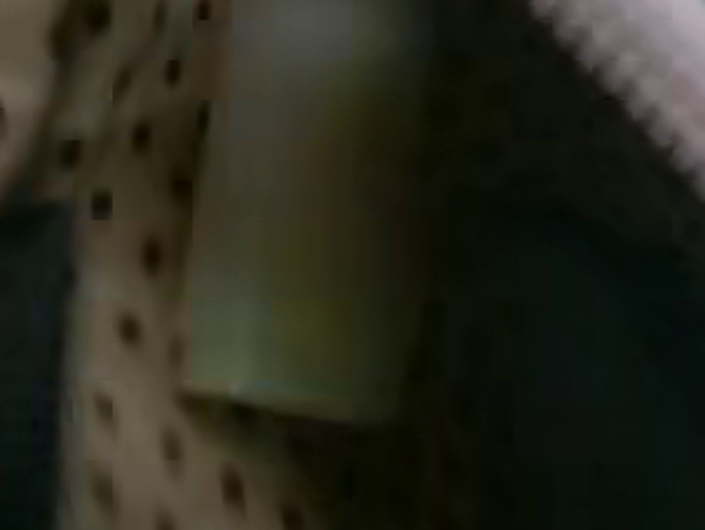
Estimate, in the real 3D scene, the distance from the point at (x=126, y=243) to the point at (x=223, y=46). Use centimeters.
2.4 cm.
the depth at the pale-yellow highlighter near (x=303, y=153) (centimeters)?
10.4 cm.
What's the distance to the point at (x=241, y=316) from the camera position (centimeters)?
10.5 cm.
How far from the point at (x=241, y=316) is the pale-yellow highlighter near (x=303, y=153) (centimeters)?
1.8 cm.
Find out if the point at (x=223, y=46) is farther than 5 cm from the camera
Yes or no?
Yes.
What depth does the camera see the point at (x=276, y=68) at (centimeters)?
10.5 cm.
